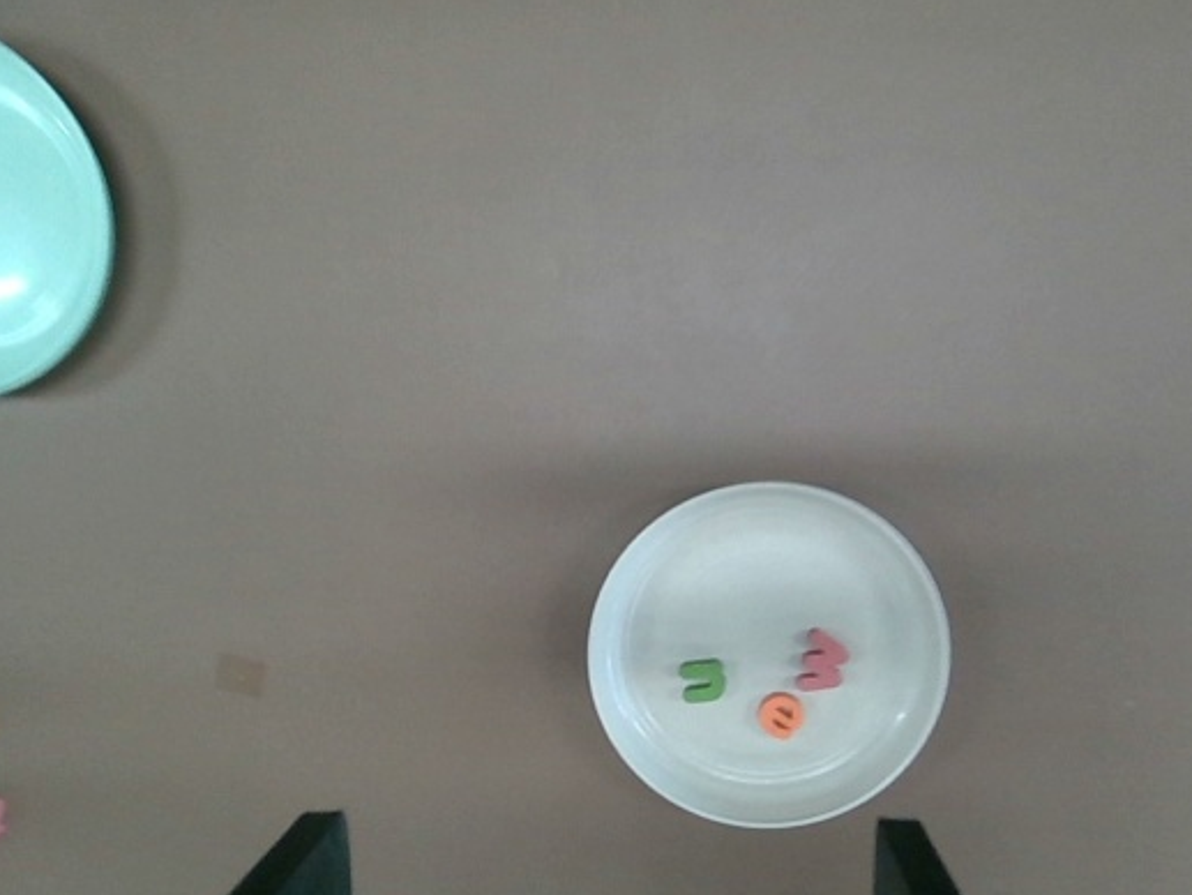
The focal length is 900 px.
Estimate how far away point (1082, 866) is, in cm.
52.4
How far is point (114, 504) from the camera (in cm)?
52.9
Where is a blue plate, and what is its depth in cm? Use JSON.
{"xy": [24, 220], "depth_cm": 49.7}
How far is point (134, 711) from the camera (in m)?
0.549
